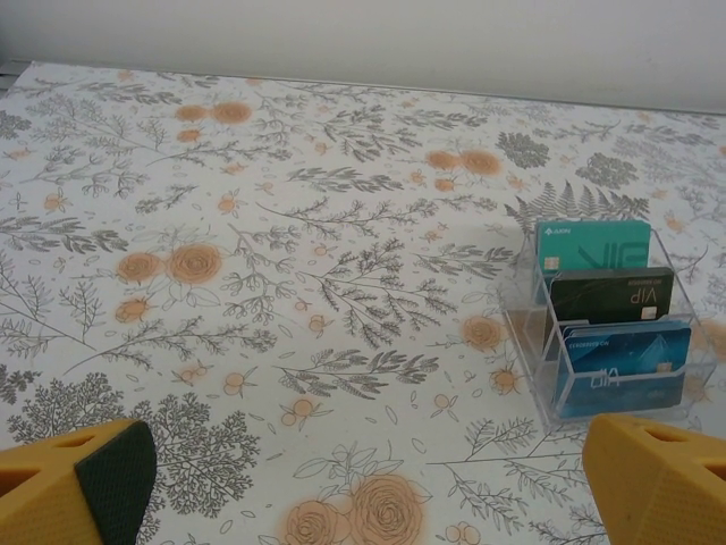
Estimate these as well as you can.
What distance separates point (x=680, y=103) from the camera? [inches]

The depth is 24.5in.

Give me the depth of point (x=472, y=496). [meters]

Approximately 0.258m.

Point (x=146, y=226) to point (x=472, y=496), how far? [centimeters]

Just about 30.9cm.

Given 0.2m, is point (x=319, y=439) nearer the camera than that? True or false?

false

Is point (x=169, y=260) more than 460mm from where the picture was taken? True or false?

false

